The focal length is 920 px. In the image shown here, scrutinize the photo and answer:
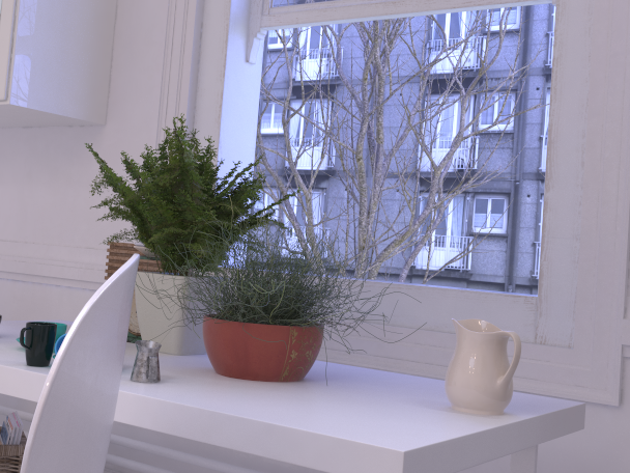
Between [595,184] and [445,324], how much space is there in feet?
1.68

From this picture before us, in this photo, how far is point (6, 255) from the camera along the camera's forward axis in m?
3.21

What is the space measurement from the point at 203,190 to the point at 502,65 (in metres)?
4.14

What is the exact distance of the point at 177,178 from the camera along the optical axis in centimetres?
201

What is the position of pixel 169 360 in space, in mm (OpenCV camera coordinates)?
(-303, 257, 1917)

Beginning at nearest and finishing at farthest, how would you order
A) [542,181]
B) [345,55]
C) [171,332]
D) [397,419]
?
[397,419] → [171,332] → [542,181] → [345,55]

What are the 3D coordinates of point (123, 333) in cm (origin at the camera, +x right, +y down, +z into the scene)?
(-23, 11, 108)

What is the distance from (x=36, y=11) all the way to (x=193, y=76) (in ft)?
1.67

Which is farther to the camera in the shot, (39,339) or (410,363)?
(410,363)

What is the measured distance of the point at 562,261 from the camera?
2164 mm

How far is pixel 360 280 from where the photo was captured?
2465 millimetres

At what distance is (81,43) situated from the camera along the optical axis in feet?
9.49

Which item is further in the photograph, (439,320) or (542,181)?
(542,181)

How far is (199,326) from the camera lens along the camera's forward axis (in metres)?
2.04

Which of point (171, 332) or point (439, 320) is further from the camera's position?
point (439, 320)

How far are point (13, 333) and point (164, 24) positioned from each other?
1.17 meters

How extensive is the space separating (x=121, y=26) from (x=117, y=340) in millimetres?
2137

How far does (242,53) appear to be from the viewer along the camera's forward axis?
284 centimetres

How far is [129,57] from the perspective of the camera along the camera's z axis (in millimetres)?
2959

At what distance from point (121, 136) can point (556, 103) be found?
142 centimetres

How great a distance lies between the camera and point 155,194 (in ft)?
6.59

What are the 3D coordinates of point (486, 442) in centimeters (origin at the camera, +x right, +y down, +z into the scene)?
(26, 31, 141)

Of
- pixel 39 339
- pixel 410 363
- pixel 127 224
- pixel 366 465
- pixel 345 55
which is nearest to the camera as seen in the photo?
pixel 366 465
